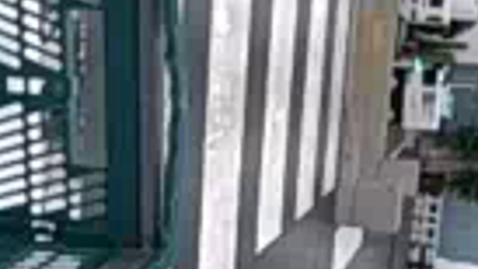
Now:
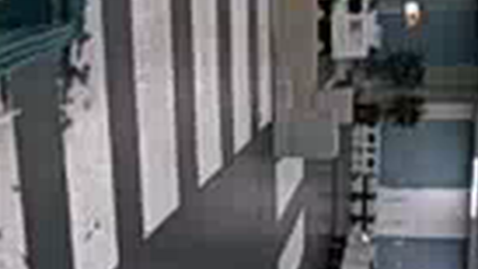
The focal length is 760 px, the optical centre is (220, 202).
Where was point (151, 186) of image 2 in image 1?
[209, 254]
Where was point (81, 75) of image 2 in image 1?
hidden
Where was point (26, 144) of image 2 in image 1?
hidden
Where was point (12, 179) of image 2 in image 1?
hidden
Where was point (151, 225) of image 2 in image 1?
out of view
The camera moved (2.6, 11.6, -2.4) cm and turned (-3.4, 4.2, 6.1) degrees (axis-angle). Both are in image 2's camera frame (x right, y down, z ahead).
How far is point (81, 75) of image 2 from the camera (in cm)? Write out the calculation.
Match in image 1: hidden, so can't triangulate
Depth by eye ≈ 267.0 cm
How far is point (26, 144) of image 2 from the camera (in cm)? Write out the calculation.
Match in image 1: hidden, so can't triangulate
Depth by eye ≈ 229.5 cm
